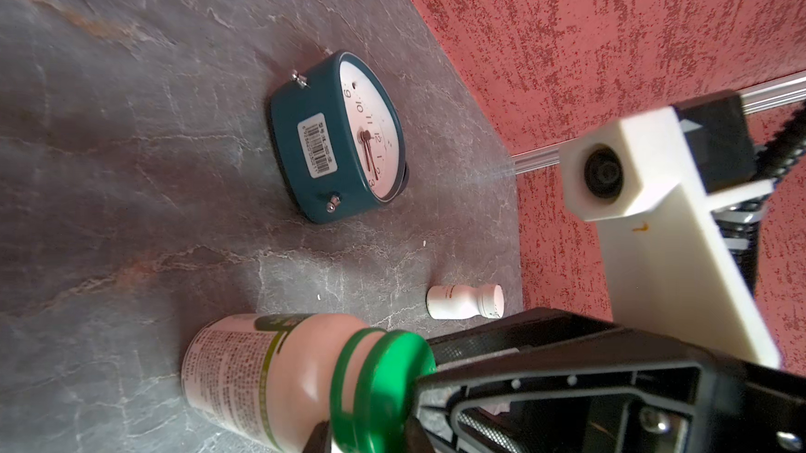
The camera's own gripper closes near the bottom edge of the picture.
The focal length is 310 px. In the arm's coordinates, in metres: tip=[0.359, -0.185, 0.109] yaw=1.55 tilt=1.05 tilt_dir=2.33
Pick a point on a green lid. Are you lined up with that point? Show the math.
Green lid: at (368, 431)
Where the gripper would land if lowered vertically: (364, 439)
Gap right in the image ≈ -0.006 m
Gap up in the image ≈ 0.005 m
Image right, in the arm's axes = (cos(yaw), sin(yaw)) = (cos(1.55), sin(1.55)) = (0.021, 1.000)
Image up, in the arm's axes = (-sin(yaw), cos(yaw)) = (-1.000, 0.021)
Move = gap right × image right + gap up × image up = -0.006 × (0.021, 1.000) + 0.005 × (-1.000, 0.021) = (-0.005, -0.006) m
Goal = tip + move = (0.359, -0.185) + (-0.005, -0.006) = (0.354, -0.191) m
Length of the move = √((-0.005)² + (-0.006)²) = 0.008 m
Lined up (within 0.02 m)? 0.008 < 0.02, so yes
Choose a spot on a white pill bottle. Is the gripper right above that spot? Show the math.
White pill bottle: at (273, 373)
Where the gripper would land if lowered vertically: (364, 439)
Gap right in the image ≈ -0.011 m
Gap up in the image ≈ 0.017 m
Image right, in the arm's axes = (cos(yaw), sin(yaw)) = (cos(1.55), sin(1.55)) = (0.021, 1.000)
Image up, in the arm's axes = (-sin(yaw), cos(yaw)) = (-1.000, 0.021)
Move = gap right × image right + gap up × image up = -0.011 × (0.021, 1.000) + 0.017 × (-1.000, 0.021) = (-0.017, -0.011) m
Goal = tip + move = (0.359, -0.185) + (-0.017, -0.011) = (0.342, -0.196) m
Length of the move = √((-0.017)² + (-0.011)²) = 0.02025 m
Lined up (within 0.02 m)? 0.02025 ≥ 0.02, so no
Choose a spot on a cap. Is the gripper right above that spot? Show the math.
Cap: at (491, 301)
Where the gripper would land if lowered vertically: (364, 439)
Gap right in the image ≈ 0.230 m
Gap up in the image ≈ 0.052 m
Image right, in the arm's axes = (cos(yaw), sin(yaw)) = (cos(1.55), sin(1.55)) = (0.021, 1.000)
Image up, in the arm's axes = (-sin(yaw), cos(yaw)) = (-1.000, 0.021)
Move = gap right × image right + gap up × image up = 0.230 × (0.021, 1.000) + 0.052 × (-1.000, 0.021) = (-0.047, 0.231) m
Goal = tip + move = (0.359, -0.185) + (-0.047, 0.231) = (0.312, 0.046) m
Length of the move = √((-0.047)² + 0.231²) = 0.236 m
Lined up (within 0.02 m)? 0.236 ≥ 0.02, so no
